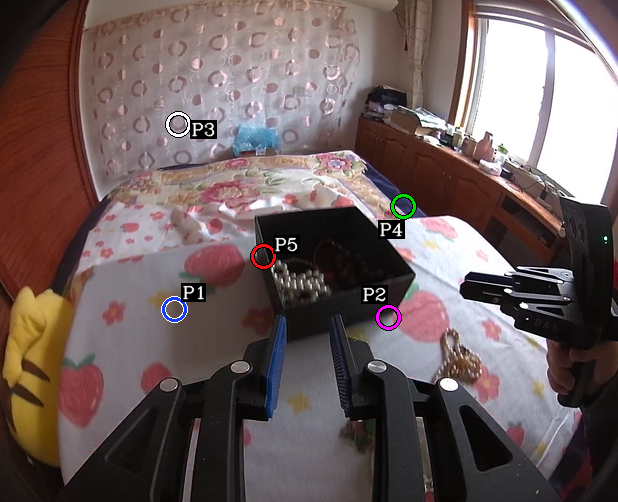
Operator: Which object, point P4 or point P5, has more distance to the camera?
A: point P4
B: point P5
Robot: A: point P4
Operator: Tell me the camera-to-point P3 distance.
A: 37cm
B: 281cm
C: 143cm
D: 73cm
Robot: C: 143cm
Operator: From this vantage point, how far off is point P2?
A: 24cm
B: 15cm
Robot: A: 24cm
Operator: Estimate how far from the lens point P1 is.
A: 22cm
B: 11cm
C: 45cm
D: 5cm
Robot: A: 22cm
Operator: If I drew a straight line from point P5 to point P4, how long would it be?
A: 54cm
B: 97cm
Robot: B: 97cm
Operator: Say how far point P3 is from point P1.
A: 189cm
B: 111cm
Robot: A: 189cm
